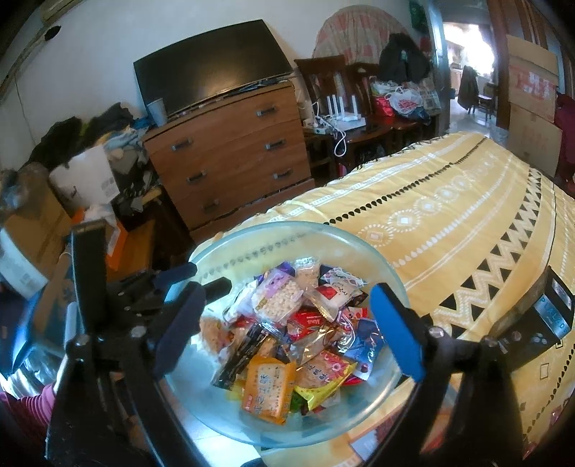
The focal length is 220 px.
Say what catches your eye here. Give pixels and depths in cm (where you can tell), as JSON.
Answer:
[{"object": "yellow patterned bedspread", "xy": [449, 215], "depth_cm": 45.4}, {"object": "black box", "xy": [539, 323]}, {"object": "orange pack", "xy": [267, 391], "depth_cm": 21.4}, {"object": "clear glass bowl", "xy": [287, 226]}]

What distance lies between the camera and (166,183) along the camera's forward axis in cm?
94.9

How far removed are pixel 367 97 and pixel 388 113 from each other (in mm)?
212

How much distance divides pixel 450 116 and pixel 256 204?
3.150 m

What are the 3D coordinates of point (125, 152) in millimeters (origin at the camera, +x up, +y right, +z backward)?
(389, -809, -864)

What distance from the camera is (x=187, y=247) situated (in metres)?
1.171

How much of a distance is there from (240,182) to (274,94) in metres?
0.489

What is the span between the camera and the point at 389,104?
137.2 cm

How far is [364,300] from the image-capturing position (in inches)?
12.07

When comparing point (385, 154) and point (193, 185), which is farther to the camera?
point (385, 154)

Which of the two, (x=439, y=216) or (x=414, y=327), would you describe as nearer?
(x=414, y=327)

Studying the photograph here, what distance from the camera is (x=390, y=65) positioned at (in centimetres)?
127.2

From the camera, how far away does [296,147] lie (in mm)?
1145

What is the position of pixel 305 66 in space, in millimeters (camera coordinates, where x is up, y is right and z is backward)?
(1082, 146, -1181)

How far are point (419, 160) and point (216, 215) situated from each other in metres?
1.009

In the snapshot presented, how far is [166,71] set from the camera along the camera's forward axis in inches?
33.00

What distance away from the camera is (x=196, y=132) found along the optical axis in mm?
887

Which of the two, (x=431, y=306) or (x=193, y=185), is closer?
(x=431, y=306)
